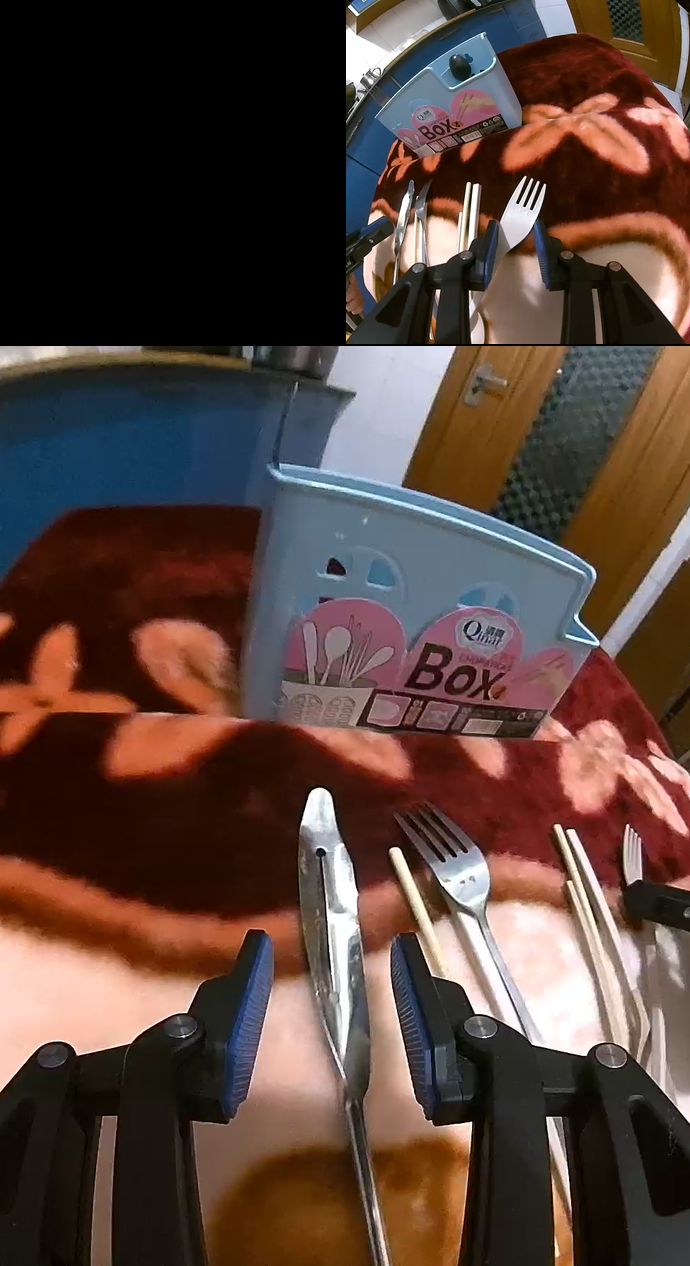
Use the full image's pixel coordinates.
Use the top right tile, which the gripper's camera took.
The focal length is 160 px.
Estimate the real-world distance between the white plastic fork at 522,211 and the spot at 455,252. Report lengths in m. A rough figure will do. 0.08
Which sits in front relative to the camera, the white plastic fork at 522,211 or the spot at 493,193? white plastic fork at 522,211
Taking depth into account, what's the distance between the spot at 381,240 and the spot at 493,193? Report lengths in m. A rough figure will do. 0.16
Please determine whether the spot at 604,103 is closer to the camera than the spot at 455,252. Nope
